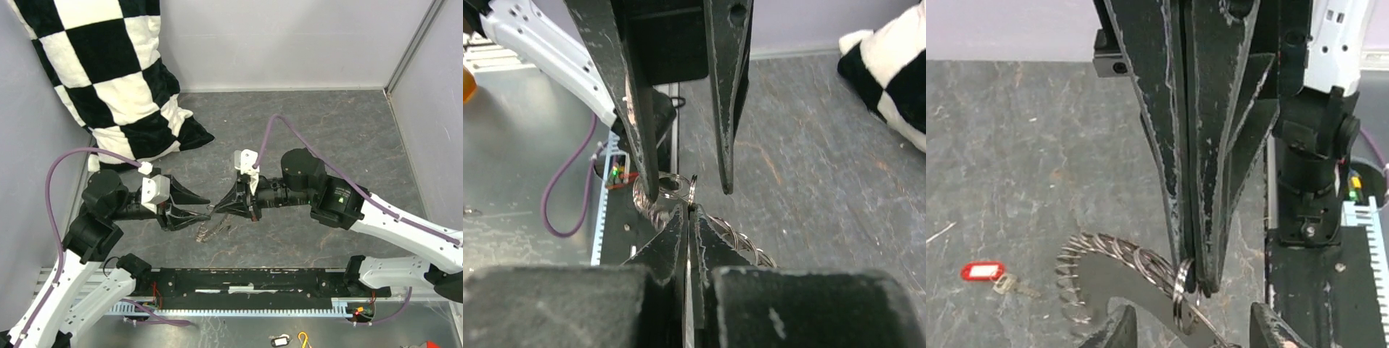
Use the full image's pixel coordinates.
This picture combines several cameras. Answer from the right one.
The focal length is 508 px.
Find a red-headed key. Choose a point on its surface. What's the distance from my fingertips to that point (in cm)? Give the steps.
Where the fingertips would meet: at (1191, 314), depth: about 14.9 cm
Red-headed key: at (982, 272), depth: about 55.2 cm
Forward = object depth - fingertip depth = 55.2 - 14.9 = 40.3 cm
Right of the fingertips: about -23.3 cm
Down from the fingertips: about 0.5 cm
Total distance = sqrt(forward^2 + right^2 + down^2) = sqrt(40.3^2 + (-23.3)^2 + 0.5^2) = 46.6 cm
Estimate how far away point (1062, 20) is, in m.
0.798
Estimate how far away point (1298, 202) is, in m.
0.586
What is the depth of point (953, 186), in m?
0.640
